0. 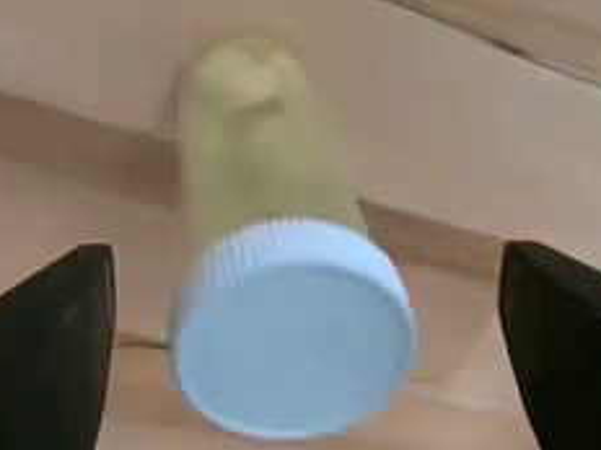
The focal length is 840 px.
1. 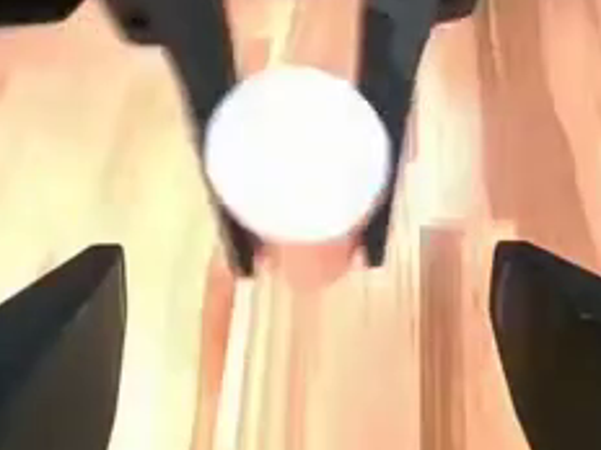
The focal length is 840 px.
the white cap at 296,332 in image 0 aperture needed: 26 millimetres
